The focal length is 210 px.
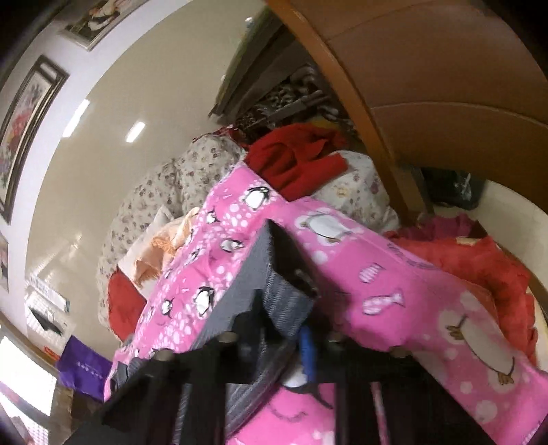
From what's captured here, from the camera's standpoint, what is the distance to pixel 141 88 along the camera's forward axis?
30.54 inches

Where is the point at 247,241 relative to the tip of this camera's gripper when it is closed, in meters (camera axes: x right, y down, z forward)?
(-0.047, -0.039, 0.212)

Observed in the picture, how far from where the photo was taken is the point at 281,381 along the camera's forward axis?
0.411 ft

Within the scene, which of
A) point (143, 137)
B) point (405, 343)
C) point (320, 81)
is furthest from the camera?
point (143, 137)

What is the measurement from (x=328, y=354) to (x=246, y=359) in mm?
32

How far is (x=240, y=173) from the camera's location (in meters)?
0.433

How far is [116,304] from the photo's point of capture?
81.5 centimetres

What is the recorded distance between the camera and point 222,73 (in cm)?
93.8

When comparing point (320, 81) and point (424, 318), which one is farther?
point (320, 81)

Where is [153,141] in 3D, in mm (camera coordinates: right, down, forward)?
(-686, -566, 938)

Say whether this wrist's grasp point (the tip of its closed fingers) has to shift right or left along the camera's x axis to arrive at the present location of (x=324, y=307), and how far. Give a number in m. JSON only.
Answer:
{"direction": "right", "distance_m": 0.029}

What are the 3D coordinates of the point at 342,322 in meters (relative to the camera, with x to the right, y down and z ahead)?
(0.039, 0.046, 0.112)

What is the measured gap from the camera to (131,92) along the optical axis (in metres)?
0.759

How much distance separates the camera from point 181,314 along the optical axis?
0.324 meters

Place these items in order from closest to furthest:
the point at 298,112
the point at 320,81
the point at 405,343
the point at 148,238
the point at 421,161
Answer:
the point at 405,343 < the point at 421,161 < the point at 320,81 < the point at 298,112 < the point at 148,238

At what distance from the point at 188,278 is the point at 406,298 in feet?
1.157

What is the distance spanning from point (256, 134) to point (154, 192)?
0.552m

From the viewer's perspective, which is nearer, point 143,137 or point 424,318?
point 424,318

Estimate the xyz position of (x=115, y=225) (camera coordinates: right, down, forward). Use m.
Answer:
(-0.820, -0.087, 0.852)

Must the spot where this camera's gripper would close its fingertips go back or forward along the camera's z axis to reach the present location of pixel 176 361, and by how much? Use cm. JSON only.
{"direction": "back", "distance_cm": 6.8}

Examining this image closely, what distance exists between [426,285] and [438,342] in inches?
1.28

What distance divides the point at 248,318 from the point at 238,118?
41.13 inches

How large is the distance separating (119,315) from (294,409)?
1.098 m

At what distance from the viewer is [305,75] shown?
0.346m

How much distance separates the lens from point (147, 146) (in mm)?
931

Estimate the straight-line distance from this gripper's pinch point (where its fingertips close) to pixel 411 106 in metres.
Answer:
0.225

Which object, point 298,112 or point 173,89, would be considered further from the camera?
point 173,89
